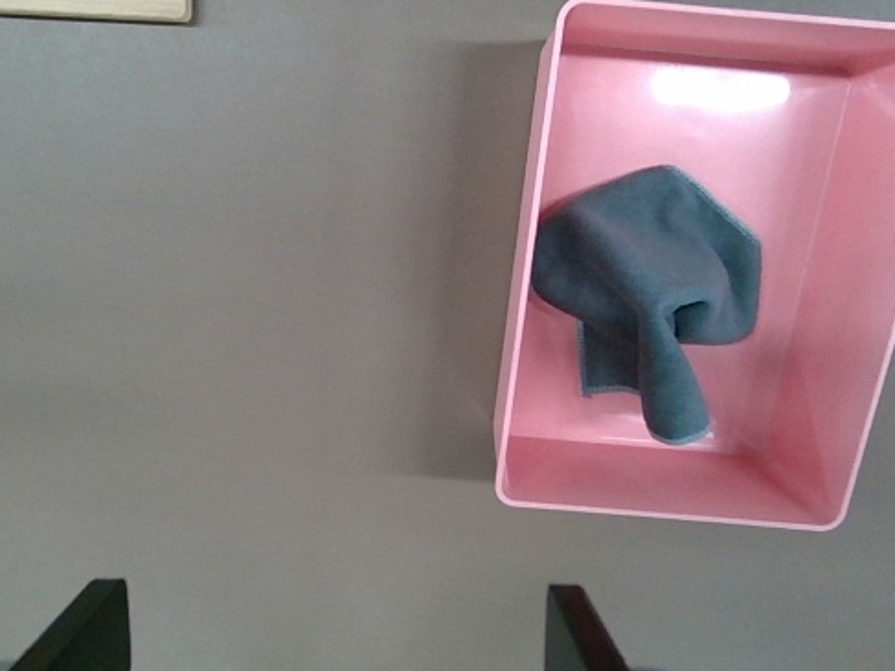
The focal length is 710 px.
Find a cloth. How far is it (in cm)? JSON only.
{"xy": [640, 256], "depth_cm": 47.9}
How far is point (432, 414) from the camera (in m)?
0.575
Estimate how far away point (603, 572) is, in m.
0.610
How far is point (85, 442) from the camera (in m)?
0.588
